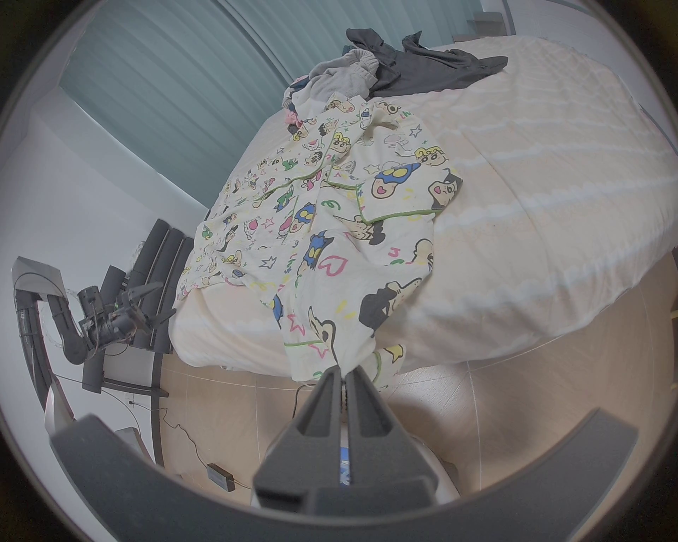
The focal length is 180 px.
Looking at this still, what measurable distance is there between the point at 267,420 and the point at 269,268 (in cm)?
73.3

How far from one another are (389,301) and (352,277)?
2.6 cm

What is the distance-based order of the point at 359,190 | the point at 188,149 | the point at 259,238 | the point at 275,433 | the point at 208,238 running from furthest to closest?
1. the point at 188,149
2. the point at 275,433
3. the point at 208,238
4. the point at 259,238
5. the point at 359,190

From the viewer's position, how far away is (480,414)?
324 mm

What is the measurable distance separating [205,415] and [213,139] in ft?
7.012

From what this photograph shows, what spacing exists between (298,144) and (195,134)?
174.3 cm

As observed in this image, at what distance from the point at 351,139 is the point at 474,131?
18.8 centimetres

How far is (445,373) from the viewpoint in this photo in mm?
424

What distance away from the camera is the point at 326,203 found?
0.198 meters

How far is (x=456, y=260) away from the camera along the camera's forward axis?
134 millimetres

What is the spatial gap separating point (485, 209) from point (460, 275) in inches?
2.81

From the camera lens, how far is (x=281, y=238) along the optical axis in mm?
233

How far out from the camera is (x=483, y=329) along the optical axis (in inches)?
4.90

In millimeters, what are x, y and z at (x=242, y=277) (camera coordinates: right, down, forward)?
(-130, 9, 232)

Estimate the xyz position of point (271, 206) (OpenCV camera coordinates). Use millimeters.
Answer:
(-115, -112, 296)

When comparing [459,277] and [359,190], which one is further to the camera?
[359,190]

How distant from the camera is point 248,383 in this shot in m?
0.694

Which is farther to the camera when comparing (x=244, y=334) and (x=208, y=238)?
(x=208, y=238)

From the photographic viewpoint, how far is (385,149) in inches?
8.87

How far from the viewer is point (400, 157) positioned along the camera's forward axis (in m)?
0.204

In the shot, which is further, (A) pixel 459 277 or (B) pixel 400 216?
(B) pixel 400 216

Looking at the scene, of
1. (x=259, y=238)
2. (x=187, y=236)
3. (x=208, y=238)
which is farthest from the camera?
(x=187, y=236)

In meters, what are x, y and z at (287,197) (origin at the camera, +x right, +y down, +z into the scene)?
(-0.084, -0.120, 0.282)
